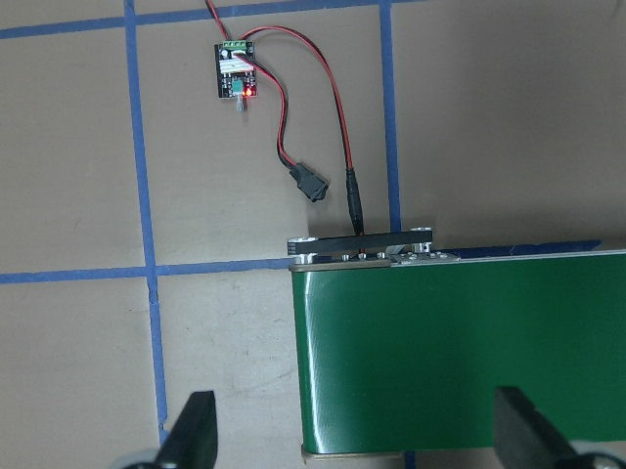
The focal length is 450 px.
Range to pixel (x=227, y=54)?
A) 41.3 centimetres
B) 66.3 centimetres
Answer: A) 41.3 centimetres
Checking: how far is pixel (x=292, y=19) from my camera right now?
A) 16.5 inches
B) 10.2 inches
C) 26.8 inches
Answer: A) 16.5 inches
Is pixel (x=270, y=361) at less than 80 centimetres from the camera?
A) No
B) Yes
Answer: B) Yes
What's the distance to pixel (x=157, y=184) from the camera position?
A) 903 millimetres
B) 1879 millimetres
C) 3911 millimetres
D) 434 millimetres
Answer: D) 434 millimetres
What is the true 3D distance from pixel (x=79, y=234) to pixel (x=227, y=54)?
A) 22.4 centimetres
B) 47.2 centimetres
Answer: A) 22.4 centimetres
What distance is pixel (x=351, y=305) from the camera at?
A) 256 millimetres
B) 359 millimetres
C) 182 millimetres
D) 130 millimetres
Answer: B) 359 millimetres
